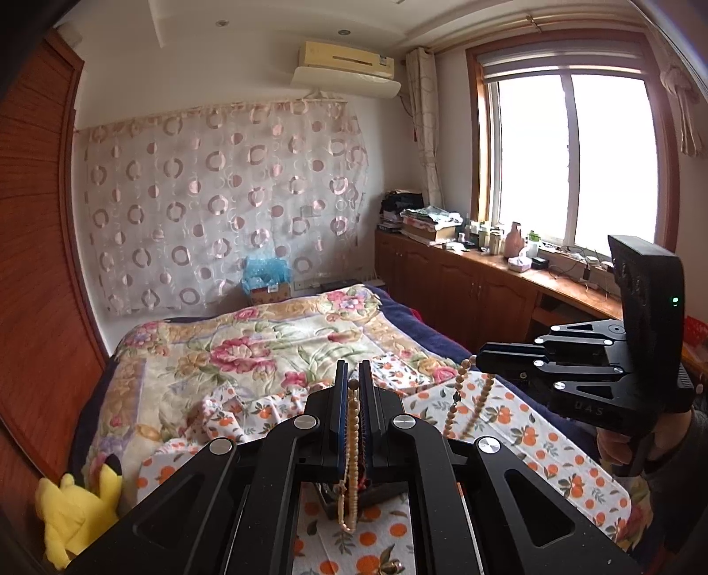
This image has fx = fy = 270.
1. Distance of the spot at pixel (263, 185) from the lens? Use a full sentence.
Seen from the camera, the spot at pixel (263, 185) lies at a depth of 70.9in.
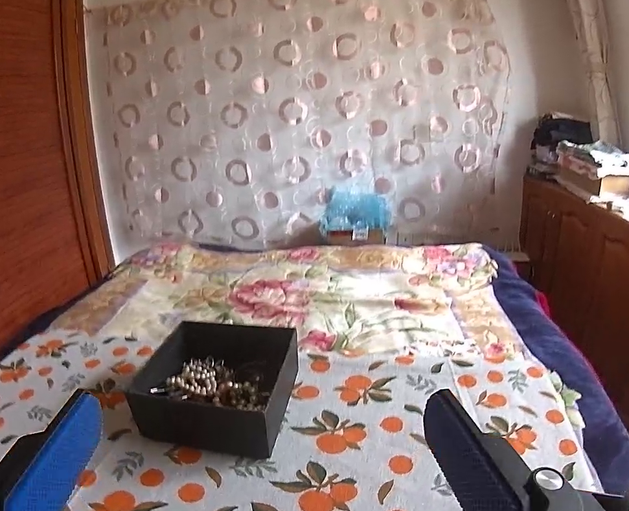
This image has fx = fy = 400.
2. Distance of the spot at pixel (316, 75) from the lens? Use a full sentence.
Seen from the camera, the spot at pixel (316, 75) lies at a depth of 77.6in.
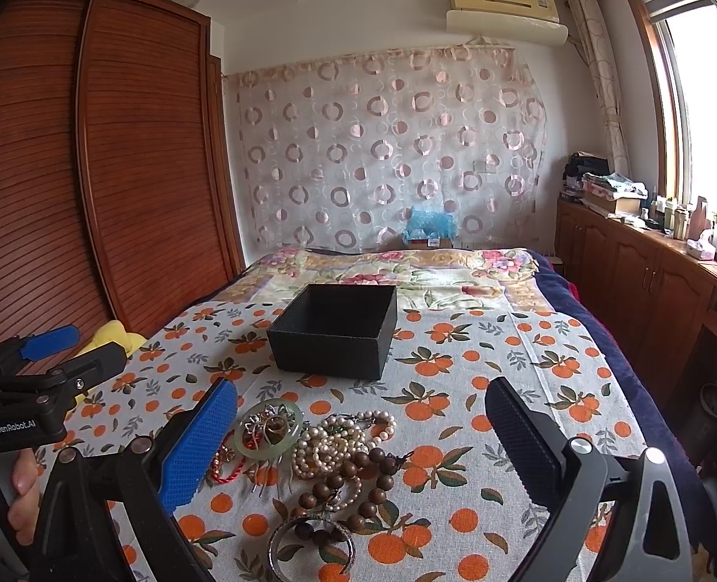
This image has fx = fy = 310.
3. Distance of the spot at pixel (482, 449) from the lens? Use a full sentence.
Seen from the camera, the spot at pixel (482, 449) lies at a depth of 8.8in.
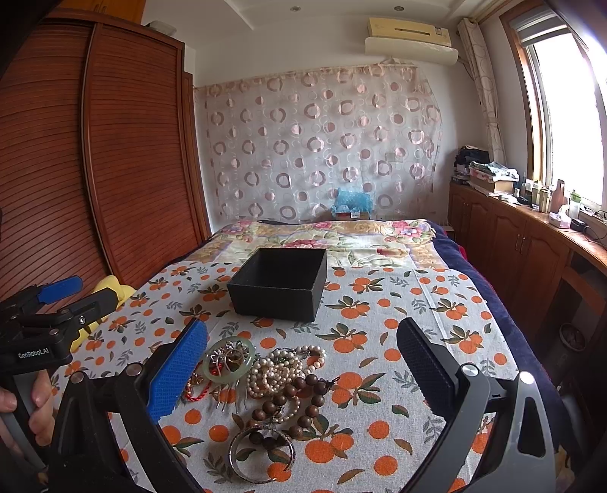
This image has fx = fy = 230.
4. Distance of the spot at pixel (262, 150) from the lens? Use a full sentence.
Seen from the camera, the spot at pixel (262, 150) lies at a depth of 80.4in.
